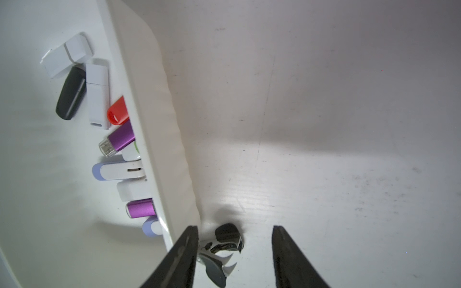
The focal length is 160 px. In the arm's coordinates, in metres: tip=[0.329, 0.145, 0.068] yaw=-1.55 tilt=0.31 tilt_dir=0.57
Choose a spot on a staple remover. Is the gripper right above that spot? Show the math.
Staple remover: at (224, 244)
Where the gripper would land: (241, 187)
Error right in the picture ≈ -0.015 m
Error up in the picture ≈ -0.054 m
Picture right, in the arm's axes = (cos(yaw), sin(yaw)) = (cos(-1.55), sin(-1.55)) = (0.021, -1.000)
Picture up, in the arm's axes = (-sin(yaw), cos(yaw)) = (1.000, 0.021)
Move = error right × picture right + error up × picture up = -0.015 × (0.021, -1.000) + (-0.054) × (1.000, 0.021) = (-0.054, 0.014) m
Target = tip + move = (0.329, 0.145) + (-0.054, 0.014) = (0.275, 0.159) m
Distance to move = √((-0.054)² + 0.014²) = 0.056 m
Lined up (within 0.02 m)? 0.056 ≥ 0.02, so no
